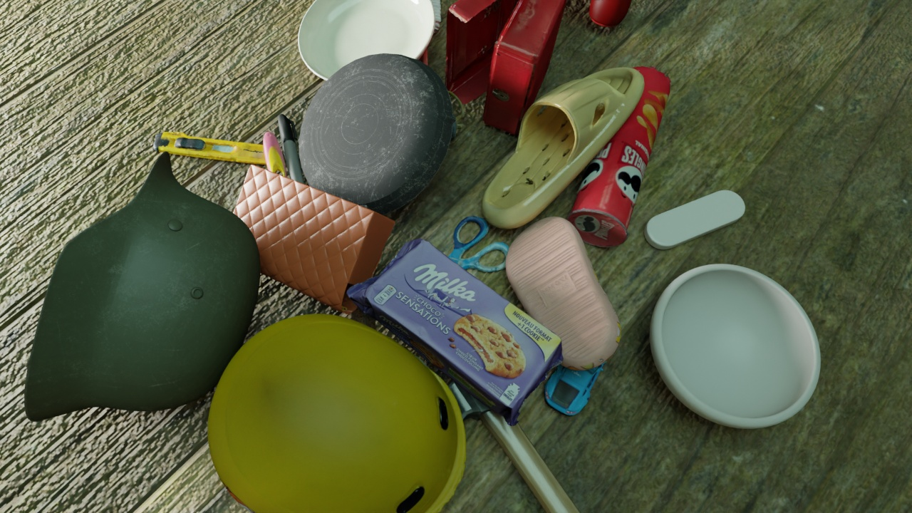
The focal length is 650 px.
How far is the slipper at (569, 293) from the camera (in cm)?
71.4
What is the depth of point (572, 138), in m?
0.73
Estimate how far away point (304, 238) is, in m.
0.67
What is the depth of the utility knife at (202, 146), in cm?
79.8
